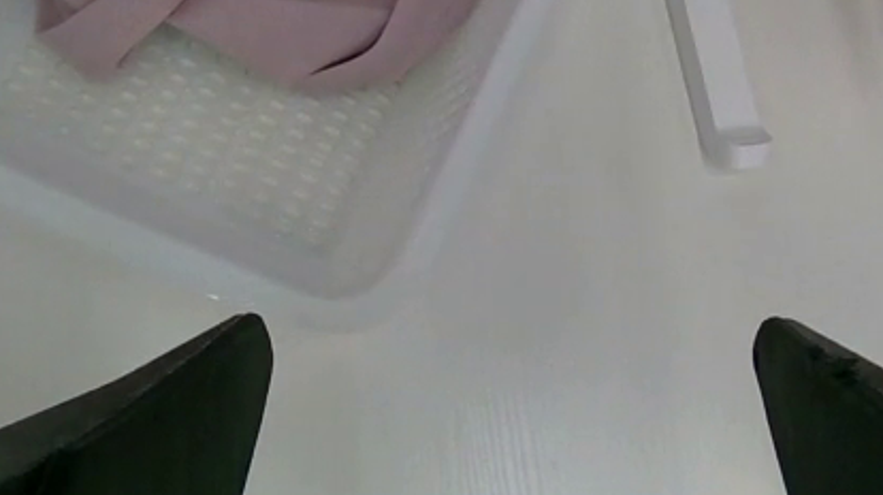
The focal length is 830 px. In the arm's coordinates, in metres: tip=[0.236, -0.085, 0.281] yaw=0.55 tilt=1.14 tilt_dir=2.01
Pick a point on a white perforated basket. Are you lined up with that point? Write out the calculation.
White perforated basket: at (267, 197)
Where the gripper would land if lowered vertically: (387, 405)
Gap right in the image ≈ -0.064 m
Gap up in the image ≈ 0.099 m
Image right, in the arm's axes = (cos(yaw), sin(yaw)) = (cos(0.55), sin(0.55)) = (0.853, 0.523)
Image up, in the arm's axes = (-sin(yaw), cos(yaw)) = (-0.523, 0.853)
Move = gap right × image right + gap up × image up = -0.064 × (0.853, 0.523) + 0.099 × (-0.523, 0.853) = (-0.106, 0.051) m
New position = tip + move = (0.236, -0.085) + (-0.106, 0.051) = (0.130, -0.034) m
Length of the move = √((-0.106)² + 0.051²) = 0.118 m
Lined up (within 0.02 m)? 0.118 ≥ 0.02, so no
